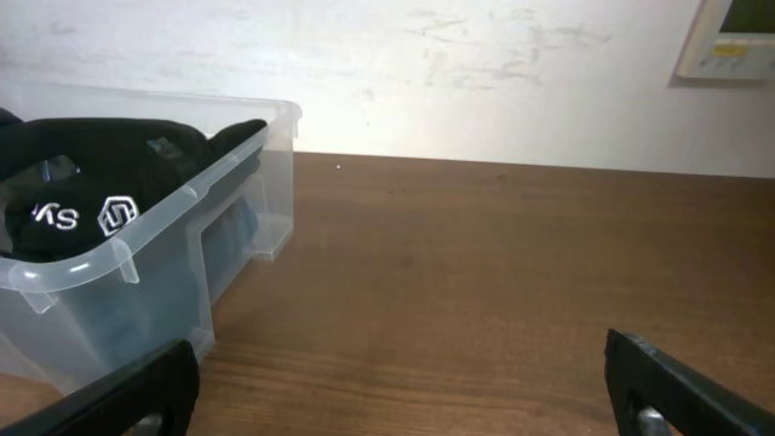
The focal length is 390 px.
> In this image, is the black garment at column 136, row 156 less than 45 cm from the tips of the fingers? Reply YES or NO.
YES
